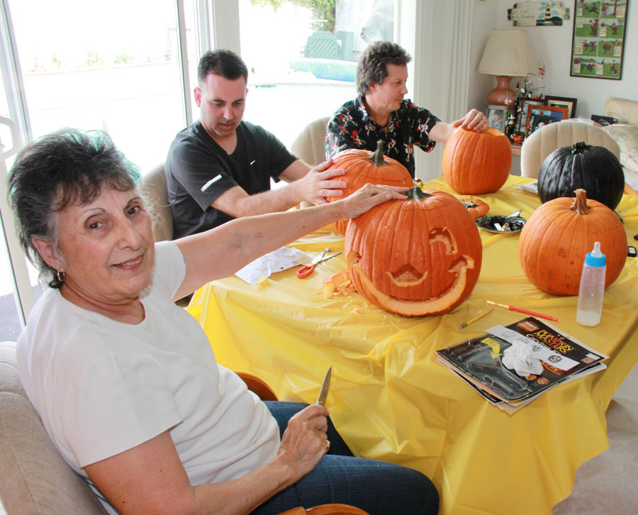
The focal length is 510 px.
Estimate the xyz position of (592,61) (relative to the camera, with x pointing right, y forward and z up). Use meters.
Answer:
(2.13, 4.01, 1.53)

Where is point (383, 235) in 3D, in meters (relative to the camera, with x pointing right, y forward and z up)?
(0.16, 1.27, 0.05)

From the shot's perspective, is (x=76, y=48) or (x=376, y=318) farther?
(x=76, y=48)

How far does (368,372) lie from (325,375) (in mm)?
104

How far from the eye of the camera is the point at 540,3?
163 inches

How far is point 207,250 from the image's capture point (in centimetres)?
127

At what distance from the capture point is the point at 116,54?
8.29ft

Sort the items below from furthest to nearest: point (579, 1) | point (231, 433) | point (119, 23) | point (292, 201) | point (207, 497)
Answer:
point (579, 1)
point (119, 23)
point (292, 201)
point (231, 433)
point (207, 497)

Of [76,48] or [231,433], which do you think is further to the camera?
[76,48]

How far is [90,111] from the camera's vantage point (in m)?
2.48

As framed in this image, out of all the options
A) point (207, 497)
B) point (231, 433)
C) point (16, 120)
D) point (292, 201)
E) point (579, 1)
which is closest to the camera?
point (207, 497)

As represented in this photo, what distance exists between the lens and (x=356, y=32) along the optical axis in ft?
12.0

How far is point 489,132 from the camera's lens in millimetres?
2123

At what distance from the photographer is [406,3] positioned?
12.0 feet

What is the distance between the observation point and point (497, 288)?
4.67 feet

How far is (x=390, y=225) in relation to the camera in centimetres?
127

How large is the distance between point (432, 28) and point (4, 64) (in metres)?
2.83

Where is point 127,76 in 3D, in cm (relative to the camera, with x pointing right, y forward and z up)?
(-97, 261, 92)

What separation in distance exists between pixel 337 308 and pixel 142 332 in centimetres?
54

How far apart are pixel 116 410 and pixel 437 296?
31.6 inches

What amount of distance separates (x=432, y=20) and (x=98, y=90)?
241 cm

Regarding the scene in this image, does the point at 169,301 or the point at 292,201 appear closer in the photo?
the point at 169,301

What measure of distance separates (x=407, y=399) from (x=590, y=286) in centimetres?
51
